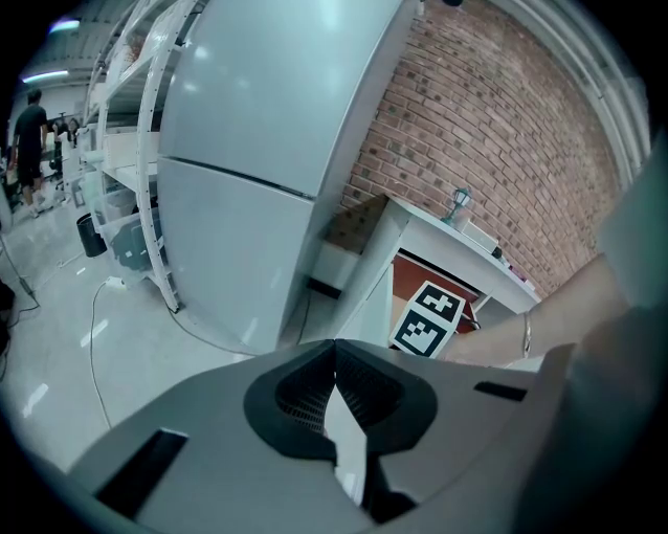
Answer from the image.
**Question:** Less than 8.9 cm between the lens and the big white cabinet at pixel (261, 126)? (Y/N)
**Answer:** N

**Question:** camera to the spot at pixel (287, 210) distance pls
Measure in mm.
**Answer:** It's about 277 mm away.

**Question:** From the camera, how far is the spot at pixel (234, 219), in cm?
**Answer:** It's roughly 30.6 cm from the lens.

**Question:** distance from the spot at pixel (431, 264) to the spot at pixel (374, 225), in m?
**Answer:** 0.545 m

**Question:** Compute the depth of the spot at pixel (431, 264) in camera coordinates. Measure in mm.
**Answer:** Approximately 359 mm.

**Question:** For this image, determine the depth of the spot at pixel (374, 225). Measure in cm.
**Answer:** It's about 85.5 cm away.

